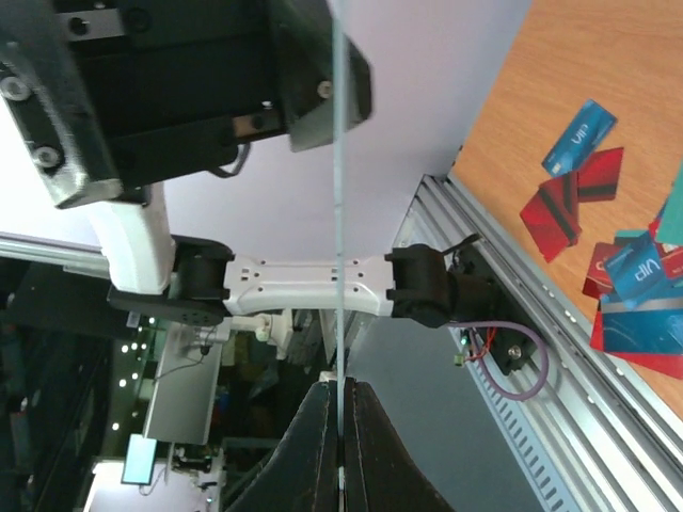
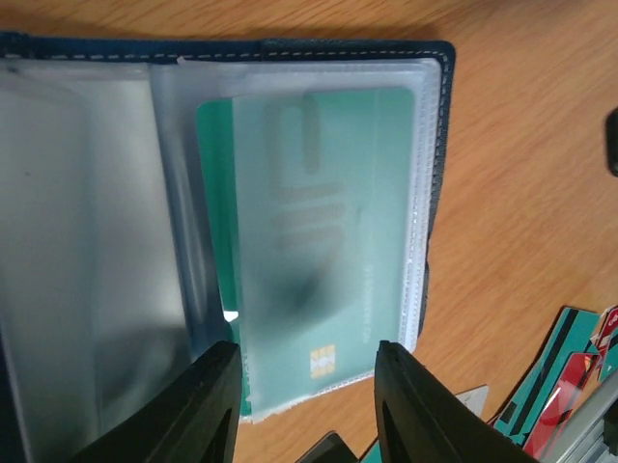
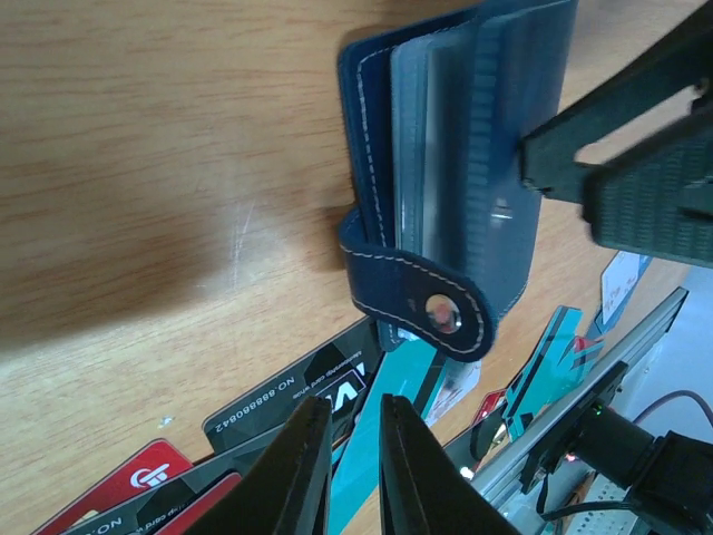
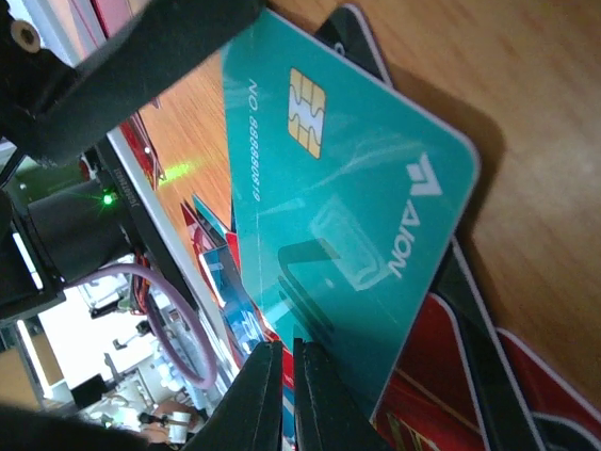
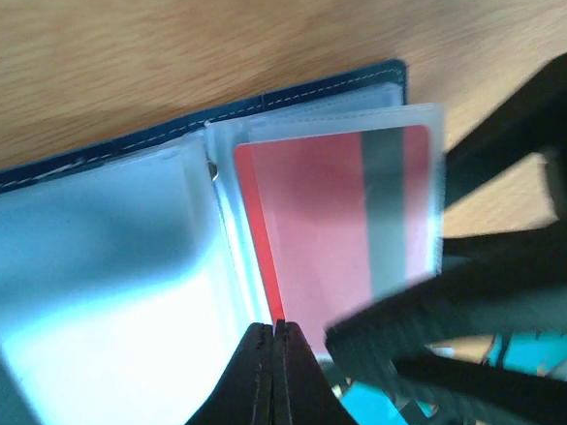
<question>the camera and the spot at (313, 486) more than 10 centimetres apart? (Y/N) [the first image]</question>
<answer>N</answer>
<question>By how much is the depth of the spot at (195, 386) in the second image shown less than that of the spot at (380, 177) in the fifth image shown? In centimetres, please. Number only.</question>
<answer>3.5</answer>
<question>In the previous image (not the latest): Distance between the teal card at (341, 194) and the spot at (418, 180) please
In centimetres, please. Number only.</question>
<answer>1.6</answer>
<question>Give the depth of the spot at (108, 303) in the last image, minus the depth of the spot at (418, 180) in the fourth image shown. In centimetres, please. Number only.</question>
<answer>5.6</answer>
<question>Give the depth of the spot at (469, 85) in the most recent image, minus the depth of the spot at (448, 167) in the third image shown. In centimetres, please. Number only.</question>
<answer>4.6</answer>
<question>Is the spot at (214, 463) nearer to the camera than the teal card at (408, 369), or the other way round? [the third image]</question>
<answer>spot at (214, 463)</answer>
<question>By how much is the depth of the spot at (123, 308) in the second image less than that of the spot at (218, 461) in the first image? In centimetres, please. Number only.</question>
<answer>290.5</answer>
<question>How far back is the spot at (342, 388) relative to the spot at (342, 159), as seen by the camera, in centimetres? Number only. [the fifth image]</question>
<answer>8.6</answer>
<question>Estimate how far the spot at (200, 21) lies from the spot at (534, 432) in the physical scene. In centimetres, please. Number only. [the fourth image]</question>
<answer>6.7</answer>
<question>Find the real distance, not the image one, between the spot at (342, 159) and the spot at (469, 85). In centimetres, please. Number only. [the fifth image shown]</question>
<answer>9.4</answer>
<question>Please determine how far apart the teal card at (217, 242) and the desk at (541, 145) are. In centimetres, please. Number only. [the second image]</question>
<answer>13.6</answer>
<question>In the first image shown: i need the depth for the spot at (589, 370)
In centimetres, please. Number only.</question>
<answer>40.2</answer>
